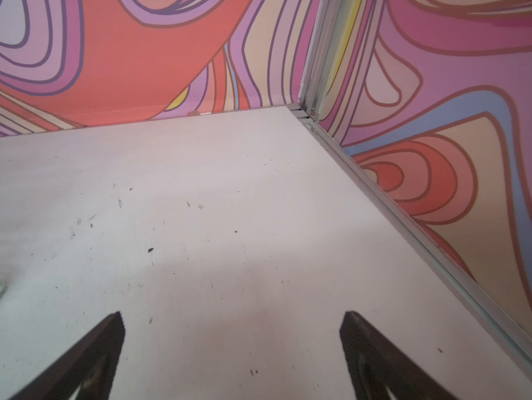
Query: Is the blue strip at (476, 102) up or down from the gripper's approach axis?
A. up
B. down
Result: A
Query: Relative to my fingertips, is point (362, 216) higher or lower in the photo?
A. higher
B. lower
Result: A
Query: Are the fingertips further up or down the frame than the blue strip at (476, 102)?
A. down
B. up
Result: A
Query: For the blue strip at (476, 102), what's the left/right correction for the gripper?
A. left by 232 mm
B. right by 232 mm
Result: B
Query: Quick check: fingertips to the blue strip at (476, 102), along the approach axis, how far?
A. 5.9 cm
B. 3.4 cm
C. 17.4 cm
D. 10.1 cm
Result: C
